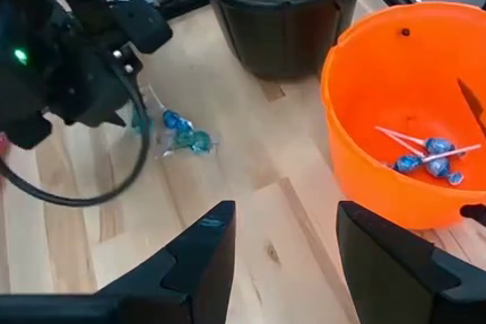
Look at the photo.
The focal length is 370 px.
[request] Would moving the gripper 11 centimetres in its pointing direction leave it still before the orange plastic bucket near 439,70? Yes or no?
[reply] yes
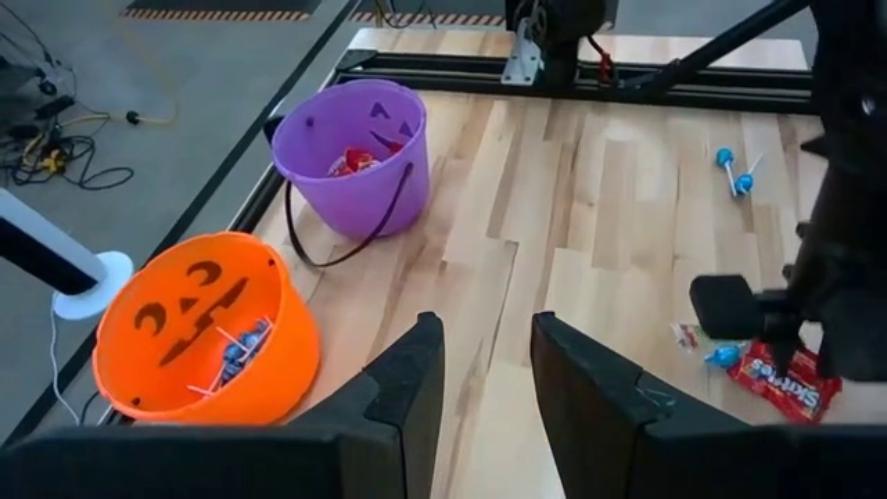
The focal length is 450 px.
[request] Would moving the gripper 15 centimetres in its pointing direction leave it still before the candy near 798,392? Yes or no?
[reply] yes
